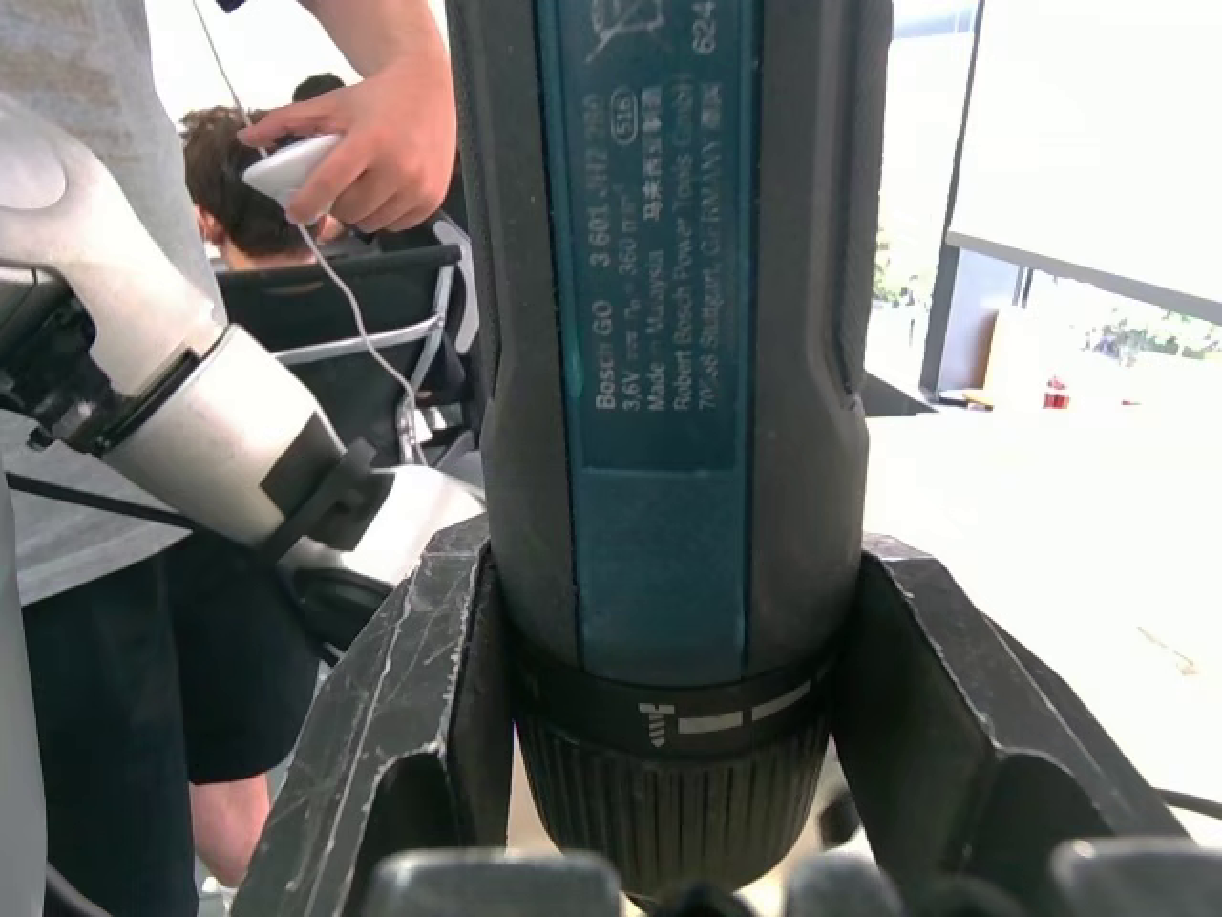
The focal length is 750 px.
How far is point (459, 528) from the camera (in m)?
0.09
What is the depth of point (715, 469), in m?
0.06
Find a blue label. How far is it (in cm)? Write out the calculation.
Location: (646, 77)
Edges: (564, 341), (749, 341)
Size in pixels = 749 - 564 = 185 px
True size: about 1.5 cm
Distance = focal length * true size / size in pixels = 750 * 1.5 / 185 = 6.1 cm
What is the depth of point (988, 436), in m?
0.74
